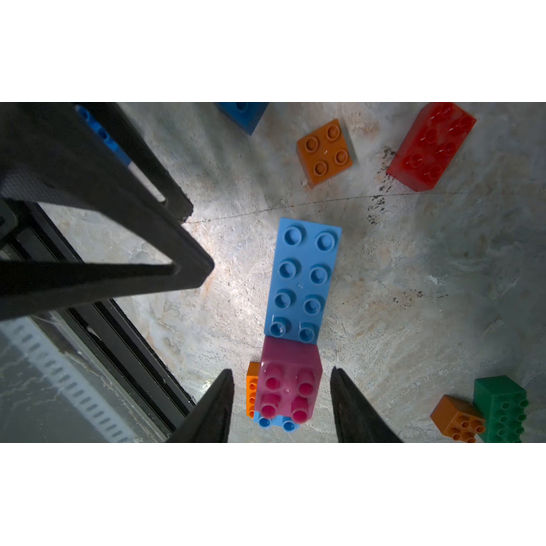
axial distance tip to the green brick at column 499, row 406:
53mm
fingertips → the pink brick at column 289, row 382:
8mm
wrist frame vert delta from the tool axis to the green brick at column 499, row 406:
down by 109mm
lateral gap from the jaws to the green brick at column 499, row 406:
right by 219mm
